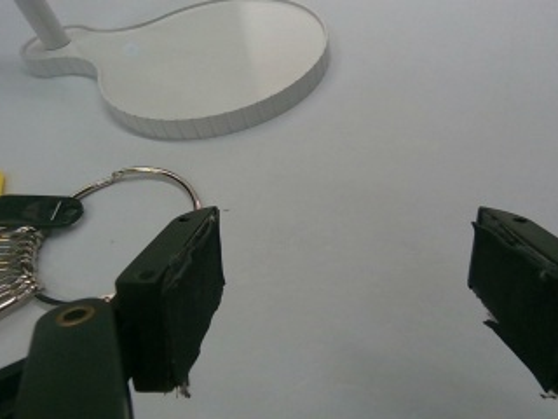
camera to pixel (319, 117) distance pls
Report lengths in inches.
I'd say 9.2 in.
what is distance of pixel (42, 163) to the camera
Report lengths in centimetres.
Roughly 25.1 cm from the viewpoint.
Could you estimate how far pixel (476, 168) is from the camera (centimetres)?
Around 18.9 cm.
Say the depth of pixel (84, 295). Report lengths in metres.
The camera is 0.182 m from pixel (84, 295).
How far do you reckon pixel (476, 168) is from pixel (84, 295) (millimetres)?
202 mm
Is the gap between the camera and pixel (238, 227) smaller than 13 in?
yes
